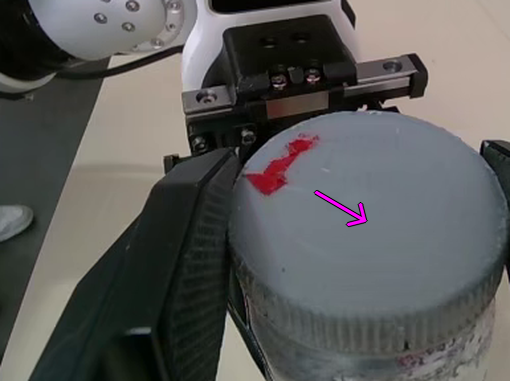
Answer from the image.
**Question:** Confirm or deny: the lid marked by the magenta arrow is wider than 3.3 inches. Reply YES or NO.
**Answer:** NO

